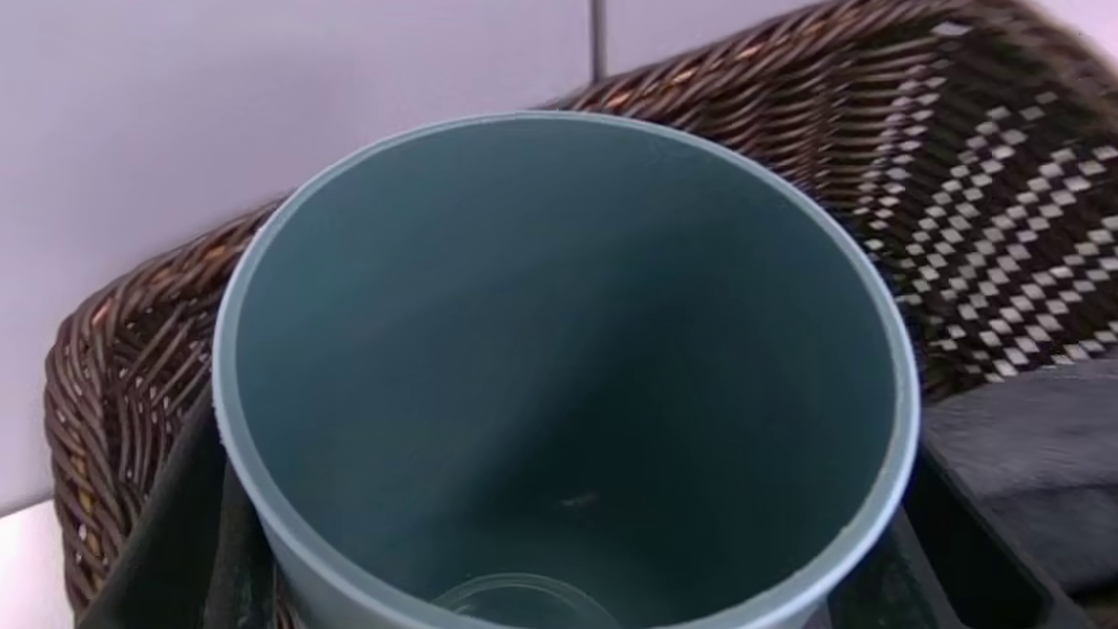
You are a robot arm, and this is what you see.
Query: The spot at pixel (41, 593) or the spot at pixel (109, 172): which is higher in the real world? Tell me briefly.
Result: It's the spot at pixel (109, 172).
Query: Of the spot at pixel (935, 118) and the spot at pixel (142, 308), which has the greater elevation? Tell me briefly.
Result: It's the spot at pixel (142, 308).
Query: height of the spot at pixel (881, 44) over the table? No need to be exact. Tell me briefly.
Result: It's 10 centimeters up.
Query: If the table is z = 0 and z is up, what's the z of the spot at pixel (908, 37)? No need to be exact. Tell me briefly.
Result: Its height is 10 centimeters.
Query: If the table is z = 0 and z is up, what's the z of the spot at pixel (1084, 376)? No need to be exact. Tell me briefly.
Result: It's 10 centimeters up.
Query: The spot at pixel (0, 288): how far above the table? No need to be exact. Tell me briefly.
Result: It's 11 centimeters up.
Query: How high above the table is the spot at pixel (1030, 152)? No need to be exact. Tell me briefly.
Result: Its height is 8 centimeters.
